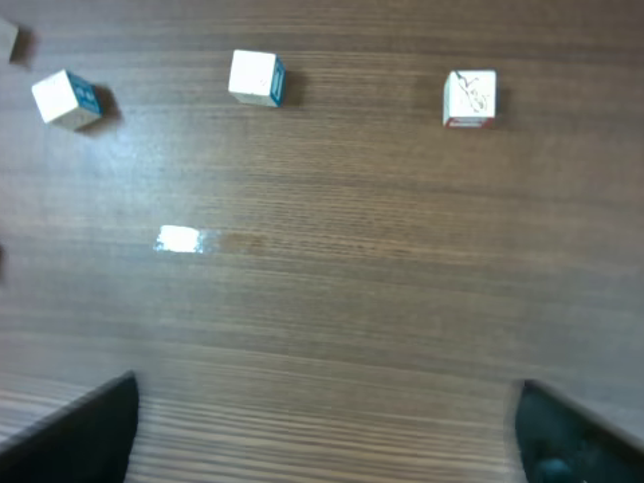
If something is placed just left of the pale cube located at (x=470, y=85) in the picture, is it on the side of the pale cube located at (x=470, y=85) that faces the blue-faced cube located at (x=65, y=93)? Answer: yes
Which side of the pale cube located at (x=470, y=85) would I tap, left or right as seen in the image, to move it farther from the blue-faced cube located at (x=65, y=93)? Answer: left
